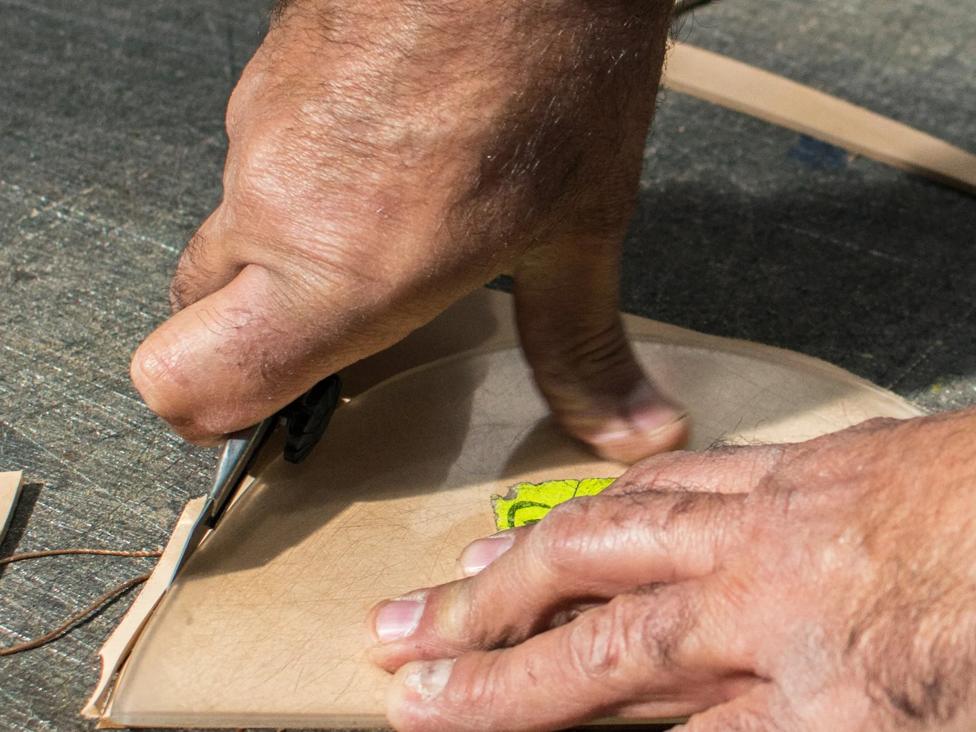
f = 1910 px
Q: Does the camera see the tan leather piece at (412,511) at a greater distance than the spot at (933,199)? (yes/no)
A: No
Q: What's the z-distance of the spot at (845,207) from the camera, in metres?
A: 0.680 m
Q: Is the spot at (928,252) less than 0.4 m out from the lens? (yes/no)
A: No
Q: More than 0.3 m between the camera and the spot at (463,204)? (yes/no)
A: Yes
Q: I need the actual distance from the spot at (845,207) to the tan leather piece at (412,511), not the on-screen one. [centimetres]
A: 22.4 cm
